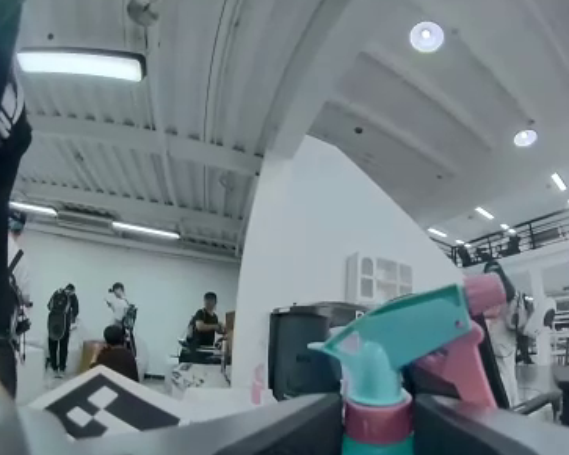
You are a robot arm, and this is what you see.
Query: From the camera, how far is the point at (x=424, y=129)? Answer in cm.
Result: 418.5 centimeters
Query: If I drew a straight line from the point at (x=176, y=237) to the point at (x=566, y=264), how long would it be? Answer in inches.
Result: 296.0 inches
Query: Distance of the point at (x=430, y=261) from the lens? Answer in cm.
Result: 333.6 centimeters
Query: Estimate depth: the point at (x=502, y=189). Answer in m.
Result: 4.055 meters
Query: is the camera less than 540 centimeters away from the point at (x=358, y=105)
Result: yes
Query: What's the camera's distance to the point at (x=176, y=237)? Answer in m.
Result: 4.313 meters
